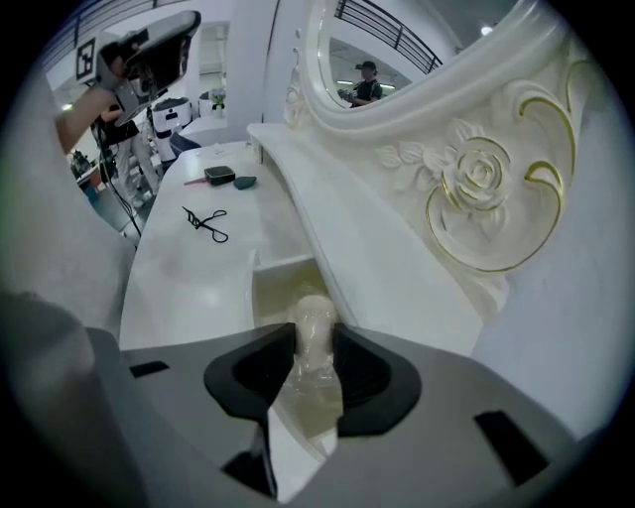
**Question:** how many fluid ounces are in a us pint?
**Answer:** there are 16 fluid ounces in a us pint.

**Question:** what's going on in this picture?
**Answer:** a gripper is holding a pale, shiny object over a white vanity table with an ornate mirror, with people in the background.

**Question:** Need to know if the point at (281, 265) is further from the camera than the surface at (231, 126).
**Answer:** No.

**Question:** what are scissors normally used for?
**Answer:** cutting things like paper or hair

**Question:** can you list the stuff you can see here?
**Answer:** there's a white table, black-handled scissors, a couple of small dark items, a mirror with a carved rose on its frame, a black and grey gripper holding something pale, and some people in the background.

